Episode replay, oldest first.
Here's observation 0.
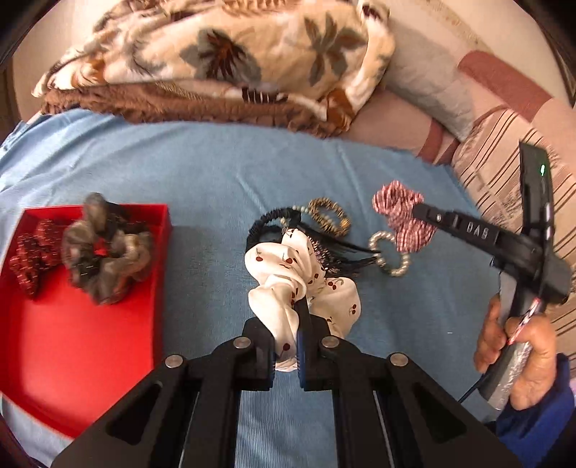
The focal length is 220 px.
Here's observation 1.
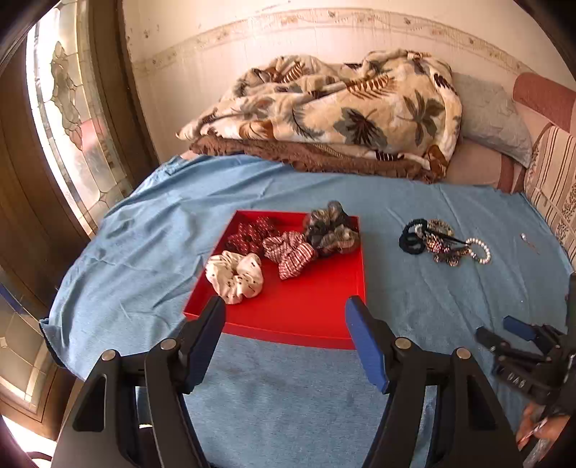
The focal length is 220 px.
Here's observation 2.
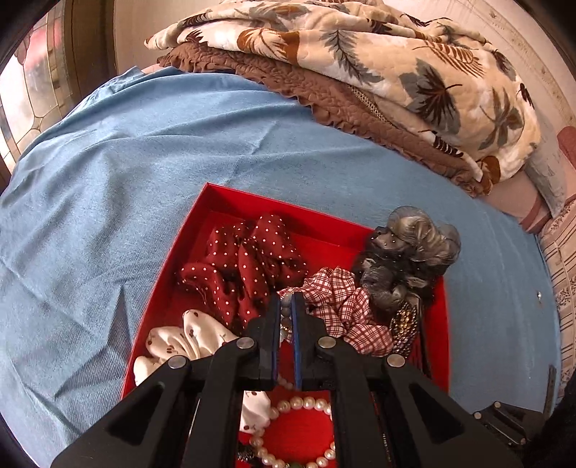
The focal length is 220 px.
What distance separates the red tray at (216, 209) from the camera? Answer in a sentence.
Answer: The distance between the lens and the red tray at (216, 209) is 18.7 centimeters.
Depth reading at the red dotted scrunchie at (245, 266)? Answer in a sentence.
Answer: Along the camera's viewing axis, the red dotted scrunchie at (245, 266) is 13.4 centimeters out.
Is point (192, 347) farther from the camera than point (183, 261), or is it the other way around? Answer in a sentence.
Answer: In terms of distance to the camera, between point (192, 347) and point (183, 261) the larger belongs to point (183, 261).
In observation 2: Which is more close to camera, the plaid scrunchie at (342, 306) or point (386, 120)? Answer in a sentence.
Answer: Of the plaid scrunchie at (342, 306) and point (386, 120), the one in front from the camera's view is the plaid scrunchie at (342, 306).
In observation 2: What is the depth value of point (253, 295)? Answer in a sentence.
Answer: The estimated depth of point (253, 295) from the camera is 13.2 centimeters.
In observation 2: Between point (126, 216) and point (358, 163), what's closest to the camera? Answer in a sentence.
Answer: Measured from the camera, the closer of point (126, 216) and point (358, 163) is point (126, 216).
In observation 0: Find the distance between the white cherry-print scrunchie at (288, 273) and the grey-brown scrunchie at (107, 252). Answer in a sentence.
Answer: A straight line from the white cherry-print scrunchie at (288, 273) to the grey-brown scrunchie at (107, 252) would be 16.1 centimeters long.
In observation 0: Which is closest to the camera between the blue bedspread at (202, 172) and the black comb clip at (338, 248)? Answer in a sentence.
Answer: Looking at the blue bedspread at (202, 172) and the black comb clip at (338, 248), the camera sits closer to the black comb clip.
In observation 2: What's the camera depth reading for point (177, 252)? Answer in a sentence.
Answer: The range from the camera to point (177, 252) is 13.9 centimeters.
